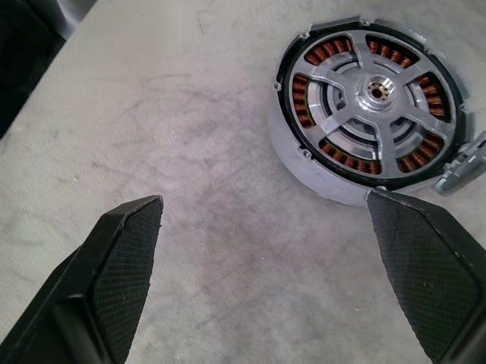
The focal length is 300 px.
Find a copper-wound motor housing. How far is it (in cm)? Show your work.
Position in the image: (367, 115)
Edge pixels: (270, 136), (458, 78)
Apparent size = √((458 - 270)² + (136 - 78)²) = 197 px
Physical size ≈ 9.6 cm
Distance from the camera = focal length · physical size / apparent size = 300 · 9.6 / 197 = 14.6 cm
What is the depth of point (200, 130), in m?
0.164
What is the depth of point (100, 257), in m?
0.064
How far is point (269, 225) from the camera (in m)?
0.149
